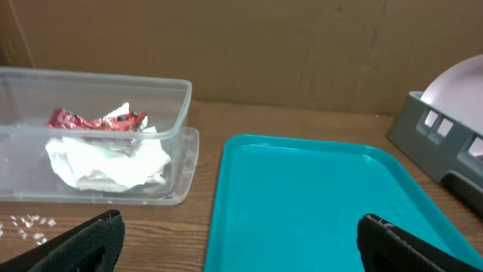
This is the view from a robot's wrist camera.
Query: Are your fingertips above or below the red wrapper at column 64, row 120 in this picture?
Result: The fingertips appear below the red wrapper at column 64, row 120 in the picture.
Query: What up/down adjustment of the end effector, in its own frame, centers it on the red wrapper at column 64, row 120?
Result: The TCP, moving up or down in the gripper frame to center on the red wrapper at column 64, row 120, needs to go 5.5 cm down.
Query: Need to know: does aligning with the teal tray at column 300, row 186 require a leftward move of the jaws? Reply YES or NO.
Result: NO
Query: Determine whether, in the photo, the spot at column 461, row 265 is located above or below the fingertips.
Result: The spot at column 461, row 265 appears below the fingertips in the photo.
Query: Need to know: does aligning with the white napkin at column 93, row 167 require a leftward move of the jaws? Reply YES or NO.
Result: YES
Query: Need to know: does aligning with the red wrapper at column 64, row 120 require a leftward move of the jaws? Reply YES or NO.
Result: YES
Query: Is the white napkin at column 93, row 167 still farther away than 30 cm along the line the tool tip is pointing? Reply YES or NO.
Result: NO
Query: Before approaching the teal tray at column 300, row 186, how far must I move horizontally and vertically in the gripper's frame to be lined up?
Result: The alignment correction needed for the teal tray at column 300, row 186 in the gripper's frame is 8.8 cm to the right and 15.7 cm down.
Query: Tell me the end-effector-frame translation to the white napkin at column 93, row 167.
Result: Move 18.0 cm to the left, 9.0 cm down and 17.7 cm forward.
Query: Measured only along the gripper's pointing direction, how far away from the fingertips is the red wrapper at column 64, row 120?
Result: 24.1 cm or so.
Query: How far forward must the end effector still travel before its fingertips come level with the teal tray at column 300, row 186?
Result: Roughly 22.9 cm.
